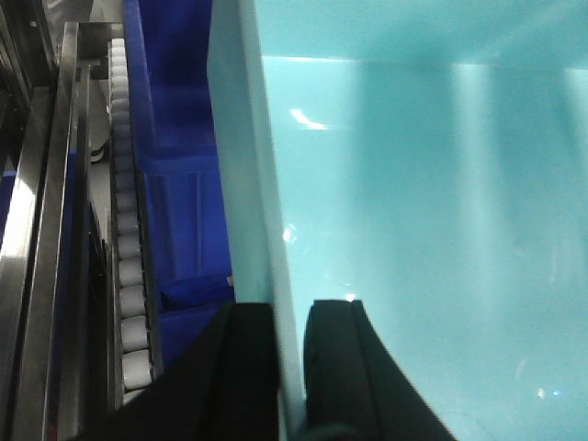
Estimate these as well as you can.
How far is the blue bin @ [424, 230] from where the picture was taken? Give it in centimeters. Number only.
22.4

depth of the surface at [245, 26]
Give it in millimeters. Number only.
121

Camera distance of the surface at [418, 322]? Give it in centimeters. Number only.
21.4

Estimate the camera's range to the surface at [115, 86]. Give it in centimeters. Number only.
76.2

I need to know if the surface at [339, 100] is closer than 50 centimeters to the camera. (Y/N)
Y.

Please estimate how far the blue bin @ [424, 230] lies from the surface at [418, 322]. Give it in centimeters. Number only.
4.4

